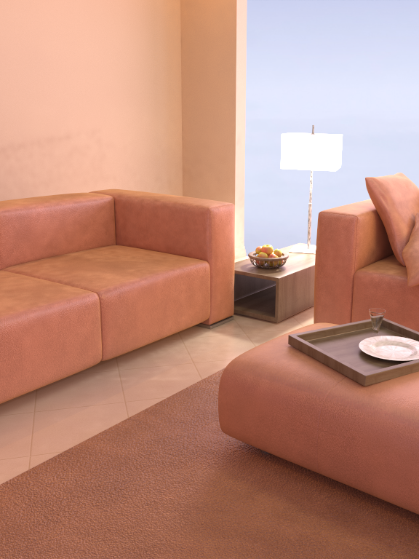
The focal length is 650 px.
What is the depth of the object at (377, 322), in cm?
239.5
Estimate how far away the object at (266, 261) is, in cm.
376.0
